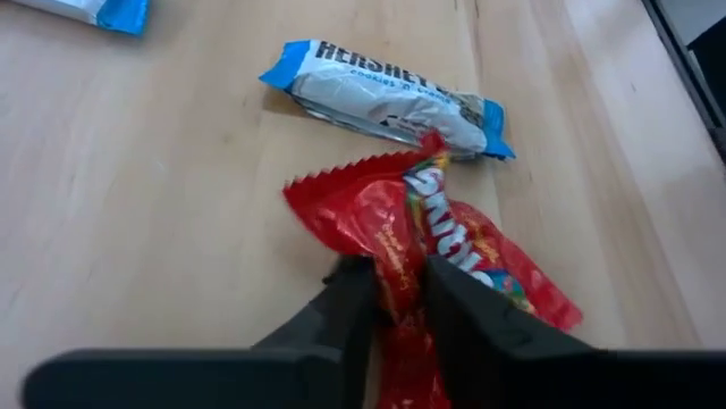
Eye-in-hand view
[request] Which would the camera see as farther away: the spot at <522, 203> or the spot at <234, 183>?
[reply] the spot at <522, 203>
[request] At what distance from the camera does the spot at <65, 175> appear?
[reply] approximately 10 cm
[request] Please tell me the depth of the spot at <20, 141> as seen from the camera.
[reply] approximately 10 cm
